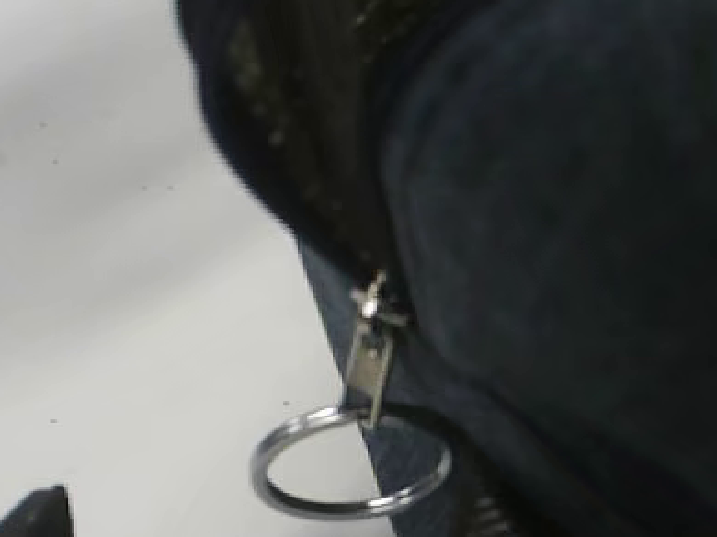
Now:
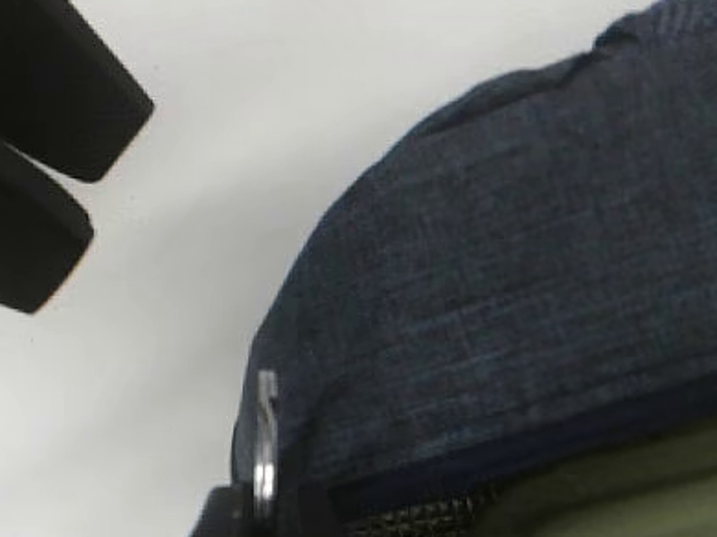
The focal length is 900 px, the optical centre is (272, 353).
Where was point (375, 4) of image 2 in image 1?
out of view
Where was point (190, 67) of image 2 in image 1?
out of view
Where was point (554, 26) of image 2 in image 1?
out of view
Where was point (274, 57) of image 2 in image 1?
out of view
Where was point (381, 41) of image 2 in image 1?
out of view
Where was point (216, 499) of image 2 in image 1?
on the gripper
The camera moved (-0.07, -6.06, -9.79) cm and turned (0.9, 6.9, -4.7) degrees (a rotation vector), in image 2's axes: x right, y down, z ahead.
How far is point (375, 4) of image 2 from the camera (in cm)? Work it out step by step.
Same point in image 1: out of view, so can't triangulate
Depth by eye: about 50.3 cm
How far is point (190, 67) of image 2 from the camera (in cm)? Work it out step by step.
Same point in image 1: out of view, so can't triangulate
Depth by eye: about 48.6 cm
